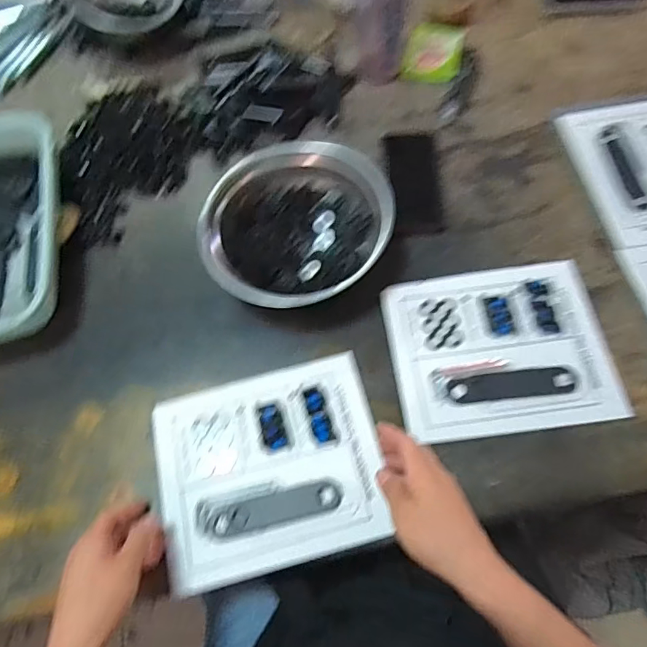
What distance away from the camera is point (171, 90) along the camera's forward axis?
2.449 ft

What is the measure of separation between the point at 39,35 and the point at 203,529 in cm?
87.6

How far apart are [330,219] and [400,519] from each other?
14.70 inches

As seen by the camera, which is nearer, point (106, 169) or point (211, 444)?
point (211, 444)

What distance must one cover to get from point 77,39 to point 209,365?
0.685 metres

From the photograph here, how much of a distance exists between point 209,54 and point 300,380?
1.965ft

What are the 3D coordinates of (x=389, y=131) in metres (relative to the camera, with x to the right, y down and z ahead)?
(0.096, -0.276, 0.685)

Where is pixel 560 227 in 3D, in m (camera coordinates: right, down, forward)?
(0.297, -0.121, 0.592)

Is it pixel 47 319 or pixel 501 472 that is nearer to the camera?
pixel 501 472

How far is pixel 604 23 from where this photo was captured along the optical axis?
73.5 cm

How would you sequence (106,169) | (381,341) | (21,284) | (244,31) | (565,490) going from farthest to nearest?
1. (244,31)
2. (106,169)
3. (21,284)
4. (381,341)
5. (565,490)

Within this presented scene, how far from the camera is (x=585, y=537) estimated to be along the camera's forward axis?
0.932 m

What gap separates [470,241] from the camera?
1.956 ft

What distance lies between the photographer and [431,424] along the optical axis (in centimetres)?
49.2

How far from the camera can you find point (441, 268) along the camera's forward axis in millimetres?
582

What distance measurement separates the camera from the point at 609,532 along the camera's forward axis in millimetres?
931

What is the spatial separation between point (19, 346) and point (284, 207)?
1.188 ft

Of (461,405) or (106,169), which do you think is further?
(106,169)

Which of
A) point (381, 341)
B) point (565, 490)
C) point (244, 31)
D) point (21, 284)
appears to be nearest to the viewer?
point (565, 490)

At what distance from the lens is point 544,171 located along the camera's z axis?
62.7 centimetres

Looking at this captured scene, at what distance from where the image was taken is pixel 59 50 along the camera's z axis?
836mm

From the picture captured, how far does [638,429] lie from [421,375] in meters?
0.221

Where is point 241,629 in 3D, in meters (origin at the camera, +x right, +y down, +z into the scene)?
(-0.084, 0.316, 0.490)
